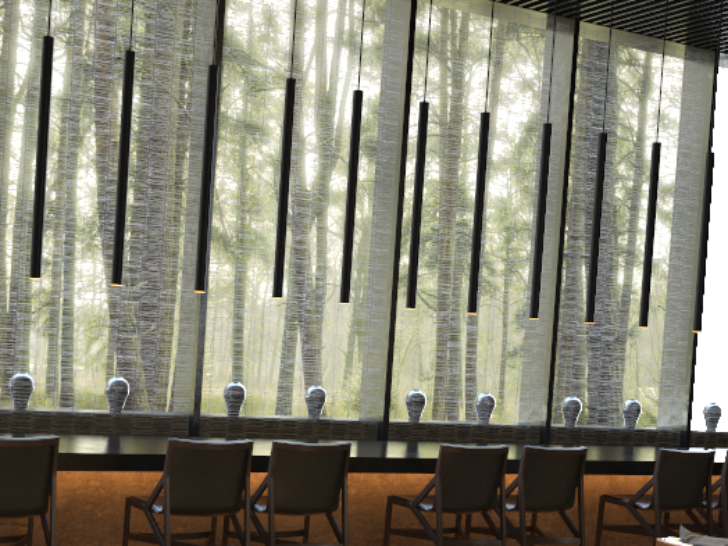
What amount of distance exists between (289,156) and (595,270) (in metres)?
2.39

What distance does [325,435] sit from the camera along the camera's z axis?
28.5 feet

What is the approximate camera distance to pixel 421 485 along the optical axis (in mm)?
7593

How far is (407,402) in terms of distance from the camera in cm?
918

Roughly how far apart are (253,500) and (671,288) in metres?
5.56

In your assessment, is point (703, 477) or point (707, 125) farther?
point (707, 125)

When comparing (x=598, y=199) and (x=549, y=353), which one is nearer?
(x=598, y=199)

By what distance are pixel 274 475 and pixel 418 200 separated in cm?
218

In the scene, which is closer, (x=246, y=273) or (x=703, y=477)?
(x=703, y=477)

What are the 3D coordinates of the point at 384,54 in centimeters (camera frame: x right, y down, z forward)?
(13, -154, 899)

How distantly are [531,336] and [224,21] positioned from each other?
11.1 ft

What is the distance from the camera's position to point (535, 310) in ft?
26.6

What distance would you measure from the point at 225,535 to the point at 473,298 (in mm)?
2312

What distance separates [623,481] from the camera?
845 cm

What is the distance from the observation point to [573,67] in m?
9.82

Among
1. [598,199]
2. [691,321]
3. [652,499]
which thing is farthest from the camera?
[691,321]

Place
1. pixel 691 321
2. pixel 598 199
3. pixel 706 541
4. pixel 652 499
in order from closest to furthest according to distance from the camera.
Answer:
1. pixel 706 541
2. pixel 652 499
3. pixel 598 199
4. pixel 691 321

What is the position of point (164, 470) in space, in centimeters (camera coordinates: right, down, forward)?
(-97, 96, 591)

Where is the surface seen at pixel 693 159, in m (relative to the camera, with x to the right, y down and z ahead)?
(2.75, -0.94, 10.68)

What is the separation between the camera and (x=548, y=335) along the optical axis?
973 centimetres

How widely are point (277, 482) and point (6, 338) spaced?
15.2m

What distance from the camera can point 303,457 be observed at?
20.5ft

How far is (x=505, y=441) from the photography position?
9530mm
